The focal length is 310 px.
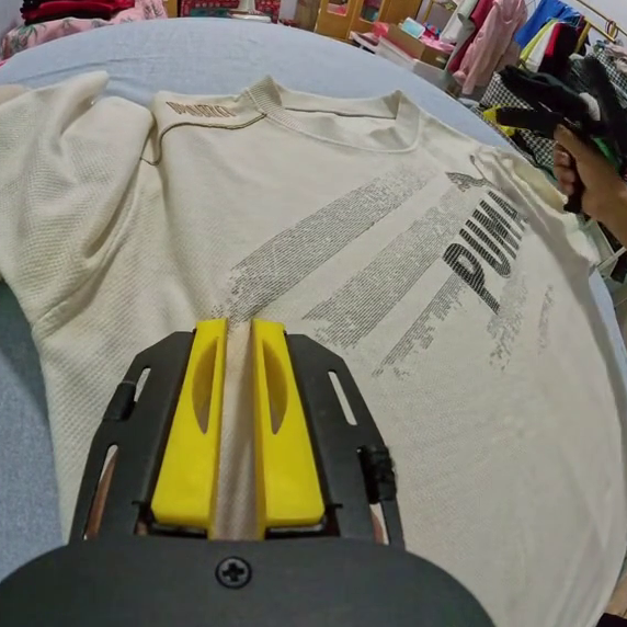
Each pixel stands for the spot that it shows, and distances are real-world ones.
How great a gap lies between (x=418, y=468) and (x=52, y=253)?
0.260 meters

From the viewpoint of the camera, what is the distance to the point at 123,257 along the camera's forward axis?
6.69 inches

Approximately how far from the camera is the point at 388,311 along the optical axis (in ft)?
0.778

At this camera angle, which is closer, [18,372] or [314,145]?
[18,372]

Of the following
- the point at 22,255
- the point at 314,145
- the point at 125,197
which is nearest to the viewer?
the point at 22,255

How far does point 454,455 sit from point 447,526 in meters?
0.050

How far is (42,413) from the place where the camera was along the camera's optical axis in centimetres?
12.8

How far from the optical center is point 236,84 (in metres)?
0.359

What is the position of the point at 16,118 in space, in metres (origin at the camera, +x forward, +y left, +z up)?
(0.133, 0.209, 0.158)

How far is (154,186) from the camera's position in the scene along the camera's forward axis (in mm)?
216

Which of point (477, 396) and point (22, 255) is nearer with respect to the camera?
point (22, 255)

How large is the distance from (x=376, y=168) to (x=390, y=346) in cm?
20.9

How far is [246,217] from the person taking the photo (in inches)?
9.33

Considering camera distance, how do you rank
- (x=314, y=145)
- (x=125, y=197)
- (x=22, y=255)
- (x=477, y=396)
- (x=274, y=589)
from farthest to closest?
(x=314, y=145) > (x=477, y=396) > (x=125, y=197) > (x=22, y=255) > (x=274, y=589)

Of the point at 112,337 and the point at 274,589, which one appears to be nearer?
the point at 274,589

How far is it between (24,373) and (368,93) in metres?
0.579

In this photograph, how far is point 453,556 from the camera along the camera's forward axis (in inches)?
6.61

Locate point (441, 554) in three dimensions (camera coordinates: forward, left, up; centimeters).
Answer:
(16.6, -9.7, -15.6)

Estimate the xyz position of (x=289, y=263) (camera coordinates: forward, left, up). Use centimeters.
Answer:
(22.9, 1.7, 3.7)

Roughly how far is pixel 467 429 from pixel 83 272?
0.906 feet

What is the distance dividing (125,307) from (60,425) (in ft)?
0.260

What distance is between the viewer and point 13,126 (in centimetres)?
13.2

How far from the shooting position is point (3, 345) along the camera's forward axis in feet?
0.437
